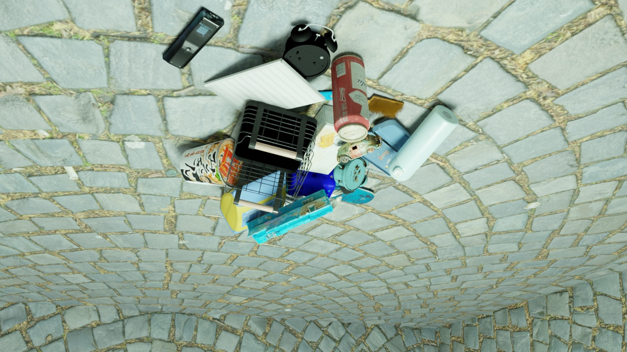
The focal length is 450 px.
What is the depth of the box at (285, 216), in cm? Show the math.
Edges: (248, 235), (329, 199)
Actual size: about 23.0 cm
Apparent size = sqrt((329 - 248)^2 + (235 - 199)^2) = 89 px
Distance from the camera = focal length * actual size / apparent size = 450 * 23.0 / 89 = 116.3 cm
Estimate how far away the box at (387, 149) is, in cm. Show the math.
Edges: (396, 120), (373, 164)
Actual size: about 12.5 cm
Apparent size = sqrt((396 - 373)^2 + (164 - 120)^2) = 50 px
Distance from the camera = focal length * actual size / apparent size = 450 * 12.5 / 50 = 112.5 cm
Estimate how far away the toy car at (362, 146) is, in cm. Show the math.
Edges: (337, 156), (381, 138)
Actual size: about 10.7 cm
Apparent size = sqrt((381 - 337)^2 + (156 - 138)^2) = 48 px
Distance from the camera = focal length * actual size / apparent size = 450 * 10.7 / 48 = 100.3 cm
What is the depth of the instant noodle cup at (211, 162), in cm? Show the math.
Edges: (179, 163), (242, 162)
Actual size: about 15.5 cm
Apparent size = sqrt((242 - 179)^2 + (163 - 162)^2) = 63 px
Distance from the camera = focal length * actual size / apparent size = 450 * 15.5 / 63 = 110.7 cm
